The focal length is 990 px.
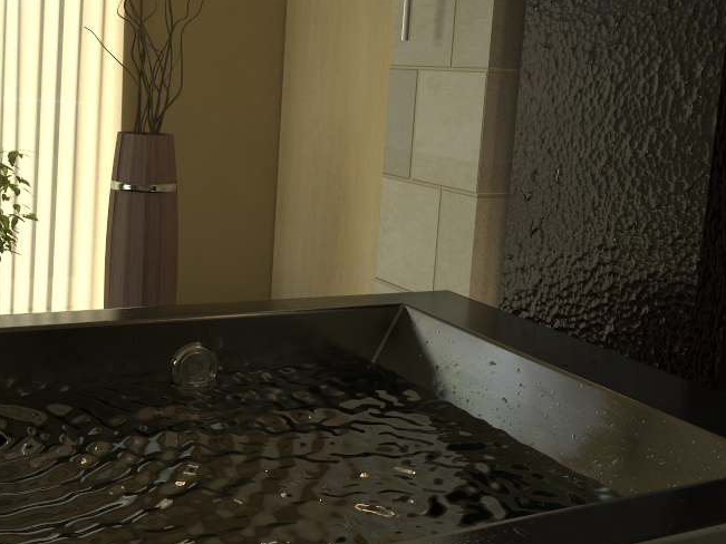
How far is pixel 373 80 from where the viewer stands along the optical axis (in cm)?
352

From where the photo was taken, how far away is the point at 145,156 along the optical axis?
10.3 feet

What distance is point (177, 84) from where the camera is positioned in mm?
3937

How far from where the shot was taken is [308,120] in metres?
3.97

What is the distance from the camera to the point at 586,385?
5.08ft

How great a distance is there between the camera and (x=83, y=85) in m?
3.70

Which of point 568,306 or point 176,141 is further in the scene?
point 176,141

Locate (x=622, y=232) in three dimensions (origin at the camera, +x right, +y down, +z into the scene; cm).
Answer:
(54, -8, 208)

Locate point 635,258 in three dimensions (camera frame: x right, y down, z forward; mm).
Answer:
(559, -30, 2056)

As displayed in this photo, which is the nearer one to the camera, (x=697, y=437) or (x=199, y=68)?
(x=697, y=437)

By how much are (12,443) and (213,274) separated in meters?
2.75

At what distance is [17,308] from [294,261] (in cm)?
112

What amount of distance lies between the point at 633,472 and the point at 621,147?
867mm

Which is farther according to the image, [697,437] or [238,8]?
[238,8]

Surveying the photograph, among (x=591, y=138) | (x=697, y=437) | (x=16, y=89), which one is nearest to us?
(x=697, y=437)

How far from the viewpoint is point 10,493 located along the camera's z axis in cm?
125

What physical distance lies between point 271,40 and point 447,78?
1714mm

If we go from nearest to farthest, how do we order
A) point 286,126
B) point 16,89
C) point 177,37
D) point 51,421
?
point 51,421, point 16,89, point 177,37, point 286,126

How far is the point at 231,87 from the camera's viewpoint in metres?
4.06

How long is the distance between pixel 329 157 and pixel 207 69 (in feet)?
2.14

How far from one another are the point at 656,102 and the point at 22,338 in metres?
1.29

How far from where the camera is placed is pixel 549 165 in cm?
227

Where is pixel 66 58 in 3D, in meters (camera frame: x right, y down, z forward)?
(-1.12, -0.80, 3.65)
